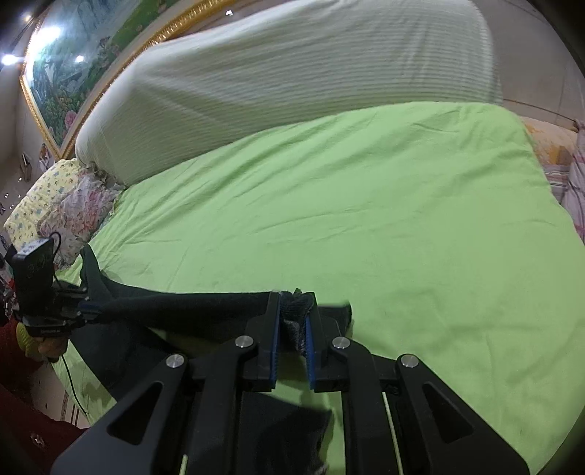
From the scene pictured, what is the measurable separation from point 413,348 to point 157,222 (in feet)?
1.732

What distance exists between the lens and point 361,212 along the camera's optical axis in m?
0.255

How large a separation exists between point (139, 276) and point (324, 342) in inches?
16.76

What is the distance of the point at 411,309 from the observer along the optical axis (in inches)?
6.38

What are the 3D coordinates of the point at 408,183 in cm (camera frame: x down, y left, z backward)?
(-7.2, -15.0, -25.1)

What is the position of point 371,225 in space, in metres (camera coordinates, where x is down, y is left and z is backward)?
(-0.015, -0.089, -0.237)

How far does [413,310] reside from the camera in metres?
0.161

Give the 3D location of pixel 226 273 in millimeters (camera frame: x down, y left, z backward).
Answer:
(44, 83, -277)

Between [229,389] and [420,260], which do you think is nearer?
[229,389]

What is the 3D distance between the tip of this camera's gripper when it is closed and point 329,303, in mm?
83

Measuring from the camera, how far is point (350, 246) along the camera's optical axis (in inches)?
9.17

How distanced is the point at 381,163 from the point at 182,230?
14.50 inches

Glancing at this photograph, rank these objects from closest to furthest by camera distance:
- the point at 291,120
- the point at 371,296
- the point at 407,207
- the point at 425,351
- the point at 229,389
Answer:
the point at 229,389
the point at 425,351
the point at 371,296
the point at 407,207
the point at 291,120

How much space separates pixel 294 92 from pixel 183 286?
0.431 m

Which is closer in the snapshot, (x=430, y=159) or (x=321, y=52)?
(x=430, y=159)

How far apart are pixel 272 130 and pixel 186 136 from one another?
0.804ft

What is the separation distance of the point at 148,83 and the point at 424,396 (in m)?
0.694

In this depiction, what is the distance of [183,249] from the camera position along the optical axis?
355 mm

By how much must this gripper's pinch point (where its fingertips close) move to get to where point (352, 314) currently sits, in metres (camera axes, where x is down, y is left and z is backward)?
(0.029, -0.052, -0.055)

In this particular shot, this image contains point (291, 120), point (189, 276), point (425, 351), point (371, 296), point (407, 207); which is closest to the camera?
point (425, 351)

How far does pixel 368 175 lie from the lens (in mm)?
288

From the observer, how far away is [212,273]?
0.946 ft

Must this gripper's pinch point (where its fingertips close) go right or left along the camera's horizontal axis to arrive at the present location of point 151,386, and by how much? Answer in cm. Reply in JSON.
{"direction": "left", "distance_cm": 4.6}

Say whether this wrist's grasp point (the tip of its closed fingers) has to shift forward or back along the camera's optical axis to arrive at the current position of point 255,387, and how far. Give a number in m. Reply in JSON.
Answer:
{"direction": "back", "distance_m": 0.067}

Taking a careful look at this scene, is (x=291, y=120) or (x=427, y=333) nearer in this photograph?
(x=427, y=333)

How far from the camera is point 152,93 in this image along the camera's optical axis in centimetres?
40.2

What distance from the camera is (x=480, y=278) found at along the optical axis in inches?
5.81
